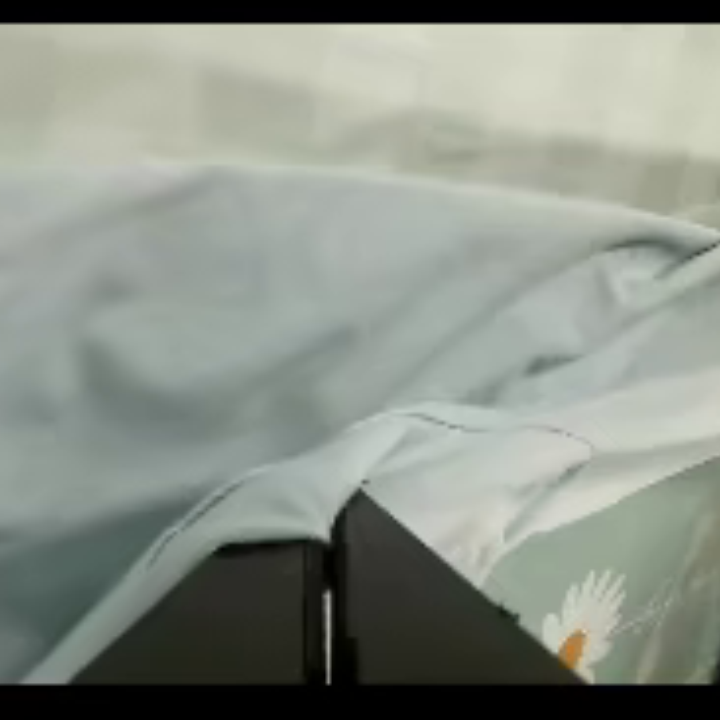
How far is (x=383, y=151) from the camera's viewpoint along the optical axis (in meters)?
0.290

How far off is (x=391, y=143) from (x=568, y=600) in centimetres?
32.0

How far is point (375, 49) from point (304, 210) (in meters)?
0.051

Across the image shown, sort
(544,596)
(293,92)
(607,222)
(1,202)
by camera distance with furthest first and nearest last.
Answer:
(544,596) → (607,222) → (293,92) → (1,202)

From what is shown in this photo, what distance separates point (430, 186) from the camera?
310mm

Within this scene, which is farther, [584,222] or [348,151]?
[584,222]

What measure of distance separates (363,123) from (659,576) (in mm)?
439

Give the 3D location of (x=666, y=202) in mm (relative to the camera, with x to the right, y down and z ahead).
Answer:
(139, -72, 433)

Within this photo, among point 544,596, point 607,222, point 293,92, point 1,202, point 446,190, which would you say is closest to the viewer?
point 1,202

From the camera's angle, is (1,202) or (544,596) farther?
(544,596)

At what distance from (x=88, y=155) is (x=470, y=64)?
0.140 meters

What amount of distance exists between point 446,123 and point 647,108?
0.128 metres

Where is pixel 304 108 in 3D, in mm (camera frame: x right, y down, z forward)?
(-15, -70, 261)

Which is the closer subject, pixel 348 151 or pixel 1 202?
pixel 1 202

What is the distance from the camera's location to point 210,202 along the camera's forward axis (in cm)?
25.0

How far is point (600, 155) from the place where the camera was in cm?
37.9

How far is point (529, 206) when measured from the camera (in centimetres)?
35.3

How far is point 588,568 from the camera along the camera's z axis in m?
0.524

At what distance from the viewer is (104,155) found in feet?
0.729

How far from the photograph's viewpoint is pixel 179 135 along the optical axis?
0.235 m

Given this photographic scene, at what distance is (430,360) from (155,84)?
15.0 cm

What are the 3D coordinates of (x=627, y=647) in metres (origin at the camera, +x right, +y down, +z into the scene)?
(0.175, 0.189, 0.622)

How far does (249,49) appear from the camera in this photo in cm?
24.1
